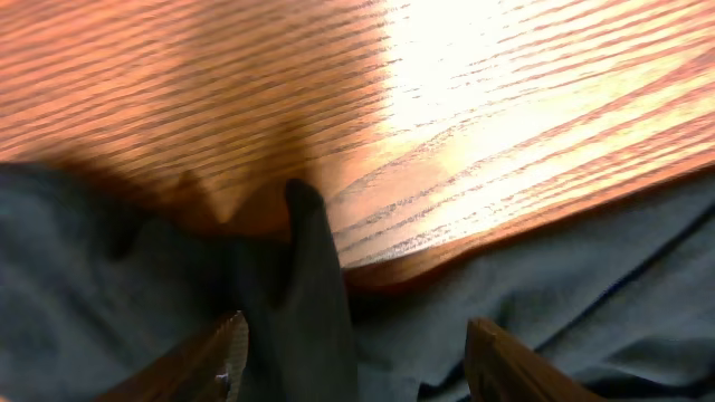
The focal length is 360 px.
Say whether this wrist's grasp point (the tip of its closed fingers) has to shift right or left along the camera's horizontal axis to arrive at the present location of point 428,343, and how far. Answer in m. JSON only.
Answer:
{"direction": "right", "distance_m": 0.034}

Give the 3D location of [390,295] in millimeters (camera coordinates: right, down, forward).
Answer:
(16, 47, 181)

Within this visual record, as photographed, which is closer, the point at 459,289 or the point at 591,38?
the point at 591,38

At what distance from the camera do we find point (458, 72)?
0.141 metres

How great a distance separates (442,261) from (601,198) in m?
0.076

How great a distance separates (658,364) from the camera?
7.06 inches

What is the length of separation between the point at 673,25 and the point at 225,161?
0.600 feet

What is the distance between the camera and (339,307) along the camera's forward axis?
0.502 ft

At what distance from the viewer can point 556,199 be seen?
161 millimetres

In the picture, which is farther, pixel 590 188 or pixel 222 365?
pixel 590 188

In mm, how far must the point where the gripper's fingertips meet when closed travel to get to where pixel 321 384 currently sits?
70

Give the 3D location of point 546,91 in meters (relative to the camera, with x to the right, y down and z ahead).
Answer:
(0.075, -0.044, 0.144)

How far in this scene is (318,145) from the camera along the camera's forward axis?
0.153 metres

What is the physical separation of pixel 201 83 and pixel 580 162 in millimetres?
161

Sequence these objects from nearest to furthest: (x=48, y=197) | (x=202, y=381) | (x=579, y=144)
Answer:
(x=202, y=381) < (x=48, y=197) < (x=579, y=144)

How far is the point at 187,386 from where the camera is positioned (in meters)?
0.065

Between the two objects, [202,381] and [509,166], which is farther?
[509,166]

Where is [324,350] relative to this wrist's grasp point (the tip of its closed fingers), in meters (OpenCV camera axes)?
(-0.013, 0.027, 0.054)

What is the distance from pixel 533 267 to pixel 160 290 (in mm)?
157

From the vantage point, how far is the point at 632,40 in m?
0.137

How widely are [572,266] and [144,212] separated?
0.645ft

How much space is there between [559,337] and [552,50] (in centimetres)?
12.8

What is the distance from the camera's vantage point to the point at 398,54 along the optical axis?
0.139 metres

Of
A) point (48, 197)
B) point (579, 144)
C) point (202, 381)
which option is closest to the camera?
point (202, 381)

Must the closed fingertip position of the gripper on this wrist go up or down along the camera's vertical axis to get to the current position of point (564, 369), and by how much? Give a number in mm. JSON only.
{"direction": "down", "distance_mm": 47}

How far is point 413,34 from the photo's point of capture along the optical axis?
0.136 metres

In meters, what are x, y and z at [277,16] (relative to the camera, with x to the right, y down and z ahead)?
(-0.030, -0.069, 0.134)
